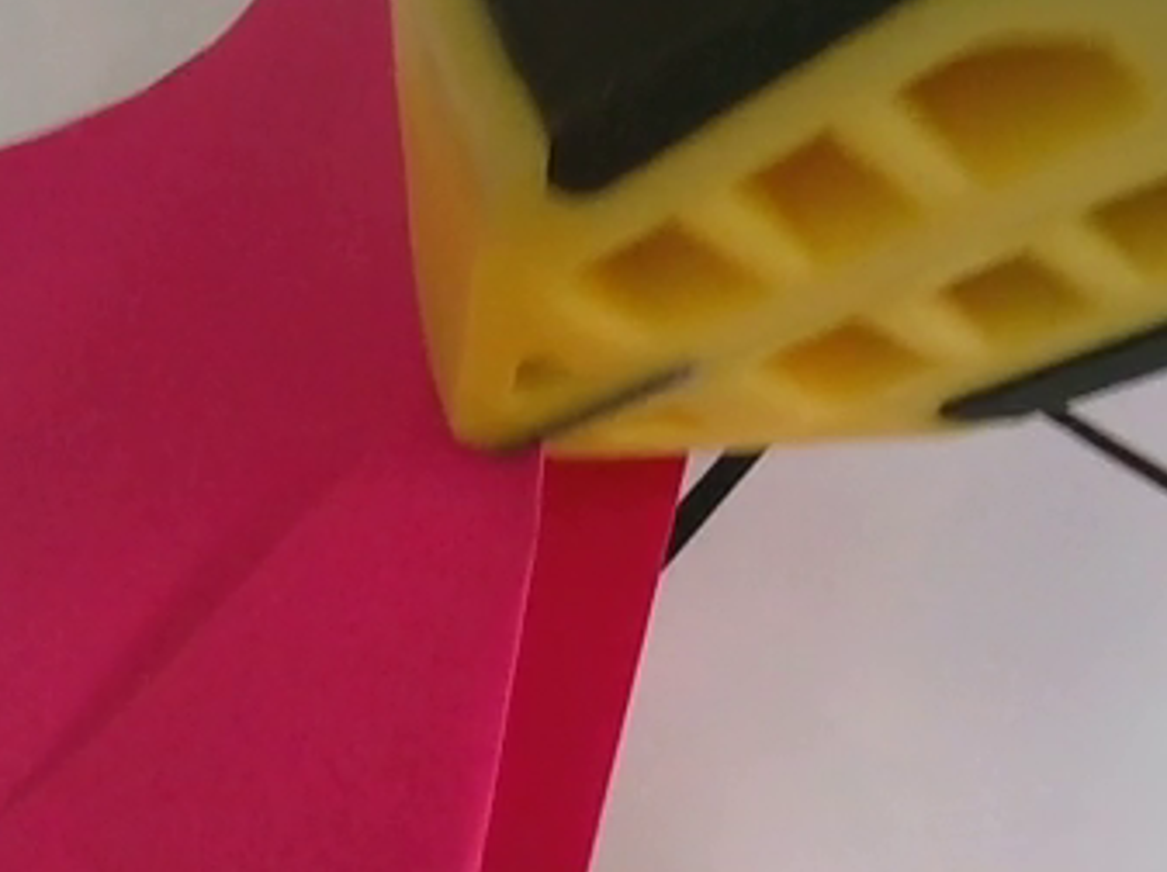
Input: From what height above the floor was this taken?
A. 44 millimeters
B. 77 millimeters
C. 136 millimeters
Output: C
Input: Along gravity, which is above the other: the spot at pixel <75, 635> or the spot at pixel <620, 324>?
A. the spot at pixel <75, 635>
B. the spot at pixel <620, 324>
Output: B
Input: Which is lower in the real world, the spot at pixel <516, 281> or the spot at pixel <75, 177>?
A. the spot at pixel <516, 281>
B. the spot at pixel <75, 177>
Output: B
